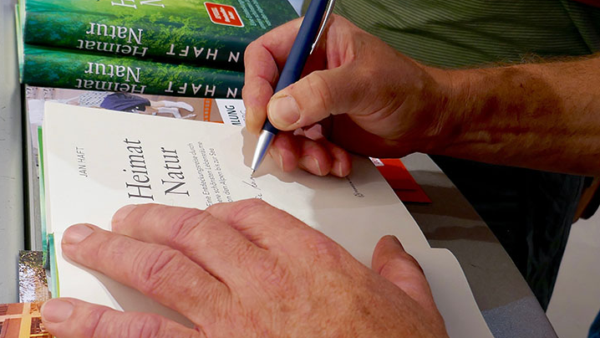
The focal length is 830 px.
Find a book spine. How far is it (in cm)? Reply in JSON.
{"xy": [132, 39], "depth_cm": 56.9}
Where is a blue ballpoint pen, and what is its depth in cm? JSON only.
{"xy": [302, 49], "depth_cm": 49.9}
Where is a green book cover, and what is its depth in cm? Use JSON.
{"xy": [143, 8], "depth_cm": 59.5}
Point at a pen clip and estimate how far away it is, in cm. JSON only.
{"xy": [324, 17], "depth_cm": 50.8}
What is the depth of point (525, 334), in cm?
44.8
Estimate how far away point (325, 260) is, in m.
0.377
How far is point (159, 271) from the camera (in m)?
0.373
